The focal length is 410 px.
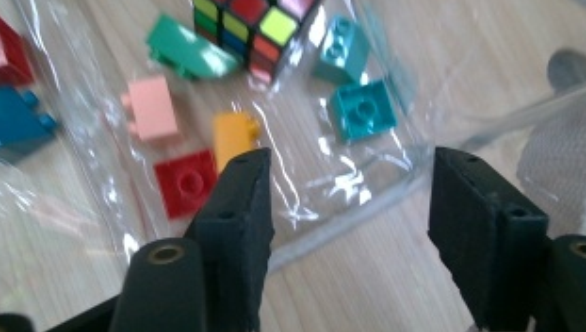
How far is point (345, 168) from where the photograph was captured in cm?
26.2

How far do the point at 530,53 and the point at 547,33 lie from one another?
2.6cm

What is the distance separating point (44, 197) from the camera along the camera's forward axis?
0.763 ft

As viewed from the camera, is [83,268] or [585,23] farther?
[585,23]

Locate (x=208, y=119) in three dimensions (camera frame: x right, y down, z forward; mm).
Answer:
(-51, -28, 252)

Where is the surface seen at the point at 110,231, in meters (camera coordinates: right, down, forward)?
(-0.101, 0.036, 0.236)

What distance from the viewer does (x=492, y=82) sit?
291 millimetres

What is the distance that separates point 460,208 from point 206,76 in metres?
0.172

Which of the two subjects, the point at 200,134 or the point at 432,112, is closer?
the point at 200,134

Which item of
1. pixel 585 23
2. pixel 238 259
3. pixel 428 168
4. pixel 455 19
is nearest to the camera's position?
pixel 238 259

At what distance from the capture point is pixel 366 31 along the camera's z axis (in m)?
0.277

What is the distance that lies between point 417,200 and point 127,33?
21.0 centimetres

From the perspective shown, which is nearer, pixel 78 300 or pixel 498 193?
pixel 498 193

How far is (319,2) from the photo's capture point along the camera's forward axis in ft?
0.720

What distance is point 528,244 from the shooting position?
6.8 centimetres

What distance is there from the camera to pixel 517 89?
0.963 feet

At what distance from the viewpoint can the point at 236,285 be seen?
7.5cm

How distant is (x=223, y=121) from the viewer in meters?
0.224

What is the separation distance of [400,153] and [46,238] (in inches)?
8.42

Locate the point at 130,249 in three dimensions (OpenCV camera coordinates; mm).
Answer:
(-90, 47, 237)

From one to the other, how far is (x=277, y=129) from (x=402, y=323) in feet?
0.475

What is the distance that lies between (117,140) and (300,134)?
107mm

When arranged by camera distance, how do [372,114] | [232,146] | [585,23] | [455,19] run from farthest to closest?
[585,23] → [455,19] → [372,114] → [232,146]
